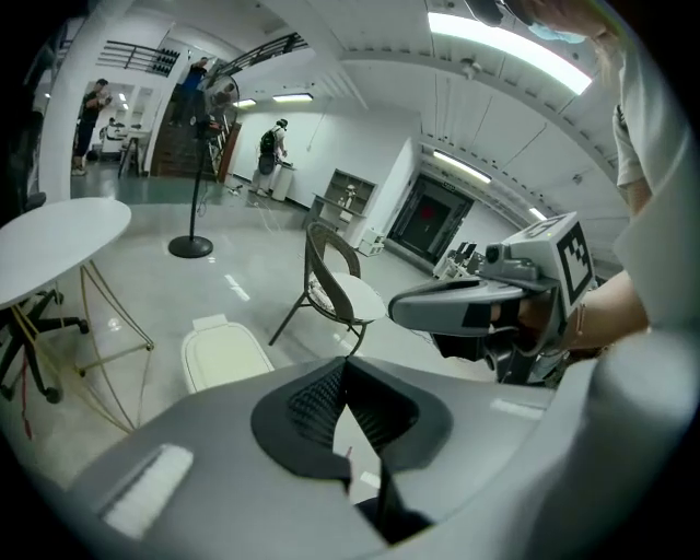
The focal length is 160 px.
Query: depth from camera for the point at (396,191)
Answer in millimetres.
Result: 3417 mm
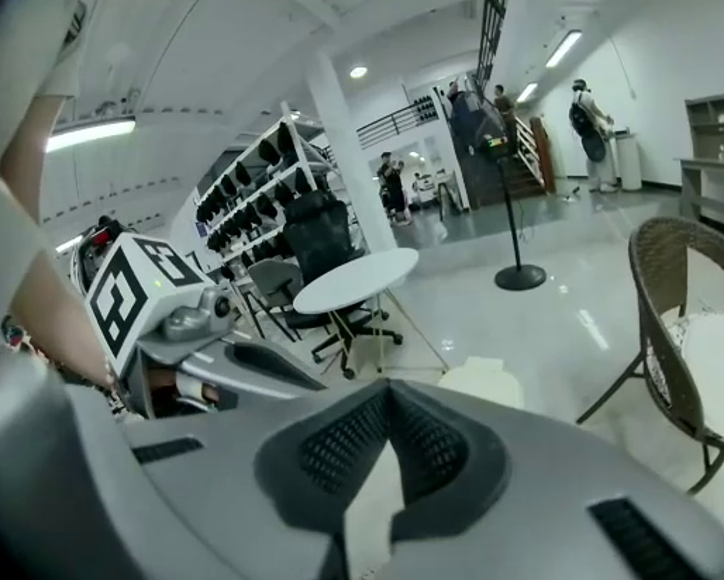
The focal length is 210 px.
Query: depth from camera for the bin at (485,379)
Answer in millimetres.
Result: 460 mm
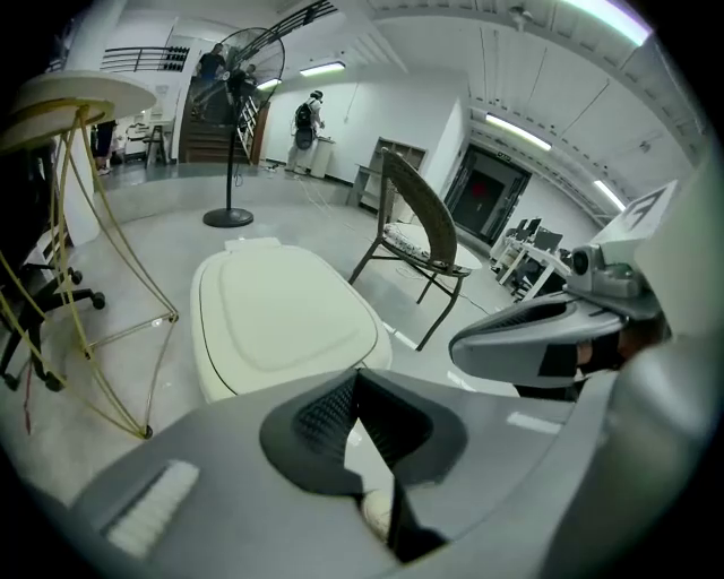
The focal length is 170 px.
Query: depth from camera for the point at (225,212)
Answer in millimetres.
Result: 1151 mm
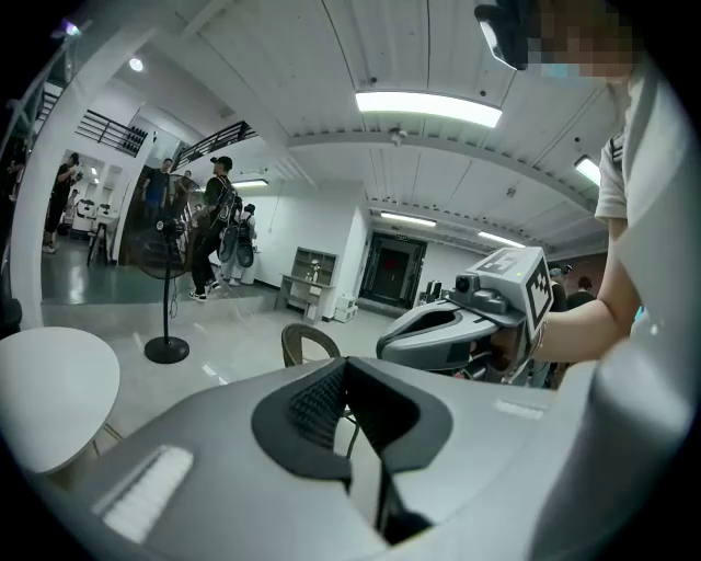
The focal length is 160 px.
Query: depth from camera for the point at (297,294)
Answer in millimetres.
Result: 3276 mm
